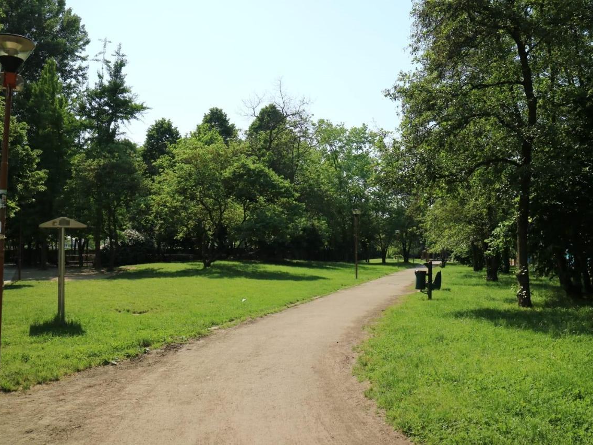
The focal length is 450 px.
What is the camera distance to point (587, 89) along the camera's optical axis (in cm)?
1233

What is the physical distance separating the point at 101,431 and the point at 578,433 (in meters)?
4.66

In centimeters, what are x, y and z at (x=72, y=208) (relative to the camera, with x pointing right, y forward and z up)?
(-1548, 3168, 94)

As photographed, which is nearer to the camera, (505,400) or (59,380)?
(505,400)

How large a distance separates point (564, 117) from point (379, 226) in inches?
1747

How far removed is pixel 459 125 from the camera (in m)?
13.1

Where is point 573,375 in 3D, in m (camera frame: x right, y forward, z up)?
(3.52, 5.64, -1.94)

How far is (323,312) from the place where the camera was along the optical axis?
12663mm

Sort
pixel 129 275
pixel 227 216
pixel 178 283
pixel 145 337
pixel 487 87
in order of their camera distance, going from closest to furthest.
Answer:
1. pixel 145 337
2. pixel 487 87
3. pixel 178 283
4. pixel 129 275
5. pixel 227 216

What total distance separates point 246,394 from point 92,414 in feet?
5.82

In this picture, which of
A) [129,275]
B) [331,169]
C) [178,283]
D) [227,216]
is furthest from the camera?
[331,169]

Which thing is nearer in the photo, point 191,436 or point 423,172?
point 191,436

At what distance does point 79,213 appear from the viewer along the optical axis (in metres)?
31.4

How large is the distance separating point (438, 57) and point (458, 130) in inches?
89.3

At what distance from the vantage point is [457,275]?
29451 millimetres

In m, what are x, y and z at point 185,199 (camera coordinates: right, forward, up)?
(-7.47, 30.79, 1.55)

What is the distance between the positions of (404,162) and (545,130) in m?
3.89

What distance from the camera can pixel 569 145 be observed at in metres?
12.0

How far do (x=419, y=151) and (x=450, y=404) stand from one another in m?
9.78

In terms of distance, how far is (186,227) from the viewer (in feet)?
107

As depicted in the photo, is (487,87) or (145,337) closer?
(145,337)

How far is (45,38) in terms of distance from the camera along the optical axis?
39848 mm

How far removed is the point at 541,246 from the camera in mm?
15109
